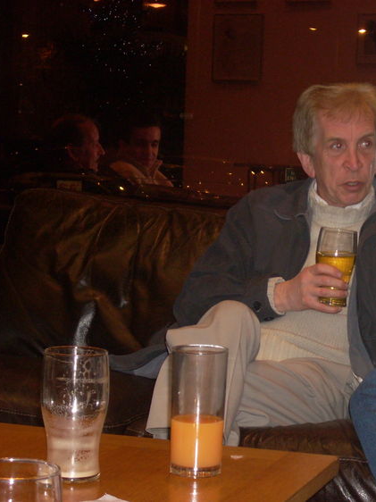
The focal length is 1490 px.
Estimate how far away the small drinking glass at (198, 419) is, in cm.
186.8
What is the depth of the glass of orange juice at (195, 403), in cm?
186.8
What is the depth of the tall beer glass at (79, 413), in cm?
182.3
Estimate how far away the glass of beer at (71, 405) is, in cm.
182.3
